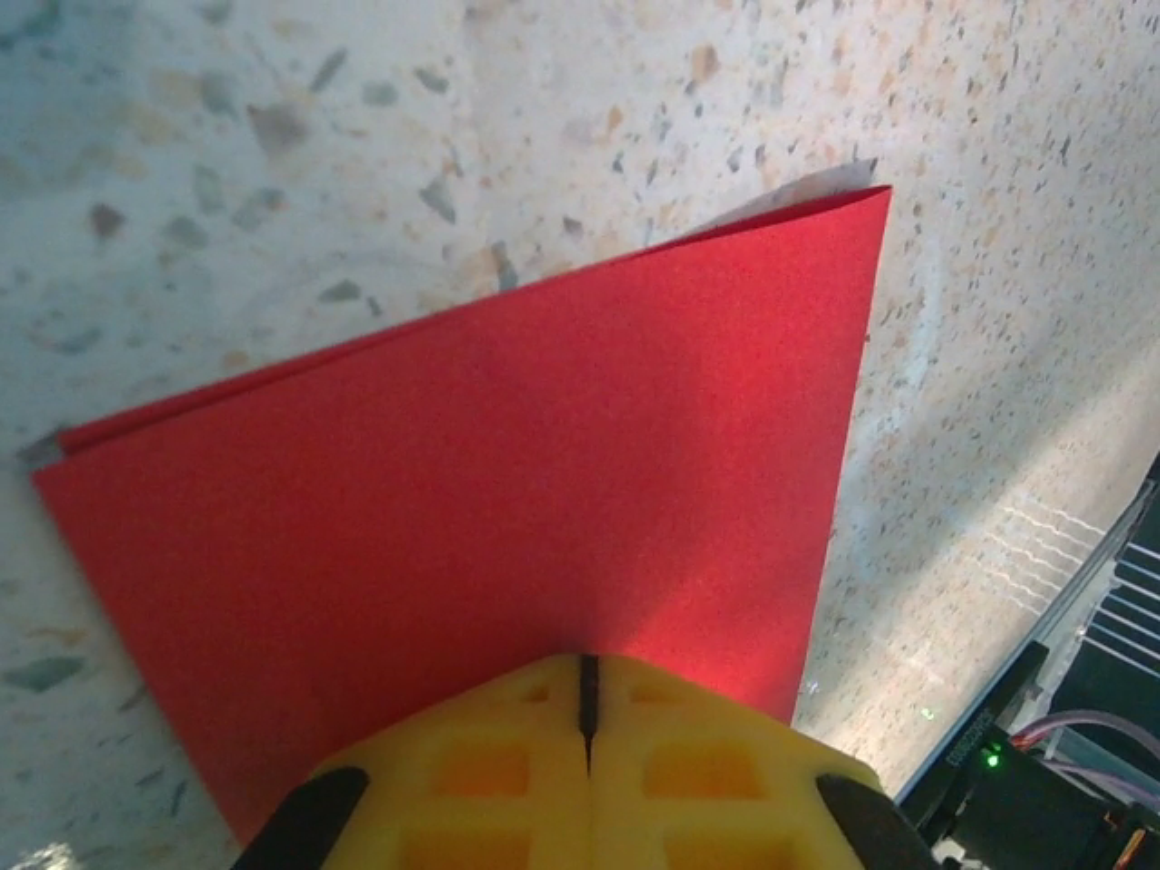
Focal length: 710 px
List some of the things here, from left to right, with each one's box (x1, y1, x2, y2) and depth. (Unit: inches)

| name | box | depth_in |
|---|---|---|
| red folded paper | [36, 188, 888, 839] | 3.2 |
| black electronic device | [899, 477, 1160, 870] | 13.9 |

